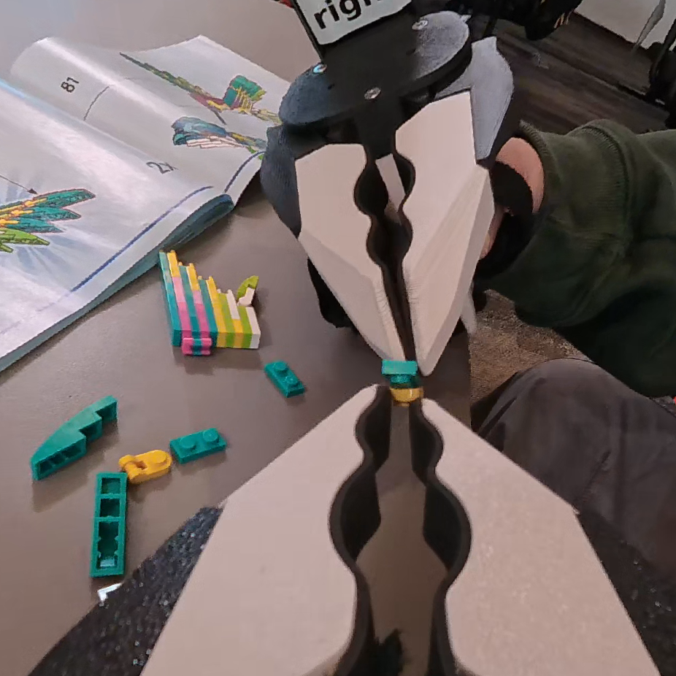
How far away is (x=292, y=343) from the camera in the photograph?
254 mm

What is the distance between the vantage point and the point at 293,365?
0.798 ft

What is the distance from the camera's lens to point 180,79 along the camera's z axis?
1.368 ft

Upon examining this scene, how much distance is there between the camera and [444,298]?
15.5 centimetres

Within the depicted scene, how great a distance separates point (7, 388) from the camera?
0.648 ft

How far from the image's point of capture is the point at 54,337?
8.68 inches

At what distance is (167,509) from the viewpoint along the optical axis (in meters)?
0.176

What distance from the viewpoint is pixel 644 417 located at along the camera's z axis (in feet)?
1.368

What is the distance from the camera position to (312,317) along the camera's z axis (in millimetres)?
272
